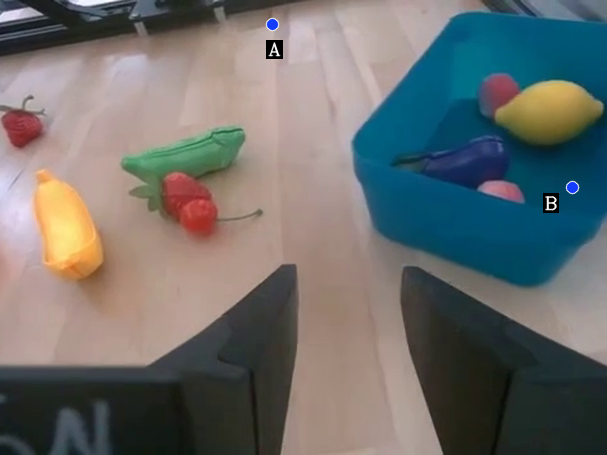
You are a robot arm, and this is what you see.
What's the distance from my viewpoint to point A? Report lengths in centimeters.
50.7
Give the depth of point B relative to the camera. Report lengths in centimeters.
26.6
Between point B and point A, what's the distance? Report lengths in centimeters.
39.3
